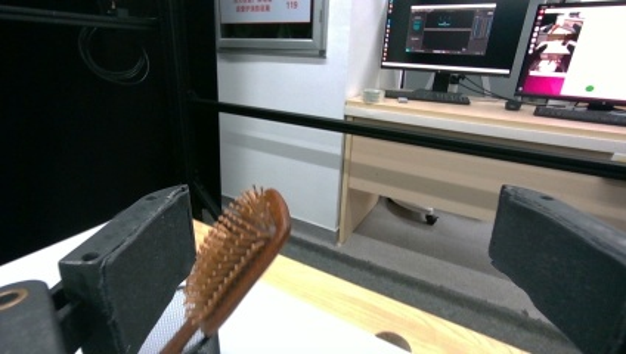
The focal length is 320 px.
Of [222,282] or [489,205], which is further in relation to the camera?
[489,205]

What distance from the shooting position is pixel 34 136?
45.75 inches

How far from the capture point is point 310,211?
167.5cm

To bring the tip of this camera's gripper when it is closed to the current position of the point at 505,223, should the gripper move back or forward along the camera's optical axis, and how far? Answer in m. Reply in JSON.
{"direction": "back", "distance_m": 0.026}

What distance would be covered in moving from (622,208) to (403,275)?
0.801 meters

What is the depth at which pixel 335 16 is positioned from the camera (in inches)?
51.17

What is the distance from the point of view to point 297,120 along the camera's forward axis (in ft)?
3.881

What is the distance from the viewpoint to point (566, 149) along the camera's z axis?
3.433 feet

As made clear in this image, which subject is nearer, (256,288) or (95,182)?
(256,288)

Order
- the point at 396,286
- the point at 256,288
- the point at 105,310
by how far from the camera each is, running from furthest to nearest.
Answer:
1. the point at 396,286
2. the point at 256,288
3. the point at 105,310

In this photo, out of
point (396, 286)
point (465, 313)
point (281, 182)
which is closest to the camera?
point (465, 313)

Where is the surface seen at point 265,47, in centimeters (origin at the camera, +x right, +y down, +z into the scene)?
(-21.7, -59.5, 147.8)

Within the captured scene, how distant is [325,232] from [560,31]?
51.38 inches

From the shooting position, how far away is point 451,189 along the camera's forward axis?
132.1 centimetres

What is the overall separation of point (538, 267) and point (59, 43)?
5.068ft

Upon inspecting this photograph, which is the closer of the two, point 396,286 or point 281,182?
point 396,286

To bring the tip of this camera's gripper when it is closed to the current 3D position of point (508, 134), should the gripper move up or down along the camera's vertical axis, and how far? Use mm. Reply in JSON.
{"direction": "up", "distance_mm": 151}

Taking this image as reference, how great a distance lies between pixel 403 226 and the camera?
6.048 feet

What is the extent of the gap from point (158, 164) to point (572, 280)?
68.60 inches

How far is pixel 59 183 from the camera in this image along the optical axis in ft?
4.157

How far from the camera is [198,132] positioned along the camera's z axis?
1.553 metres

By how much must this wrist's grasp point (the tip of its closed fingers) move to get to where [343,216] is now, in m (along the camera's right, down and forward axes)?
(0.146, 0.190, 1.487)

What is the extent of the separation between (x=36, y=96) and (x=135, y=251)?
1461 millimetres

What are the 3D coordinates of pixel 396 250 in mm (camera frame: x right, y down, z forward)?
(428, 373, 1628)

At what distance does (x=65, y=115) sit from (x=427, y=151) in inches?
56.34

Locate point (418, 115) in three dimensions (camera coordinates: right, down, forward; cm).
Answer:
(40.8, -23.4, 122.8)

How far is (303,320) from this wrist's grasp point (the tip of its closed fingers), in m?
0.352
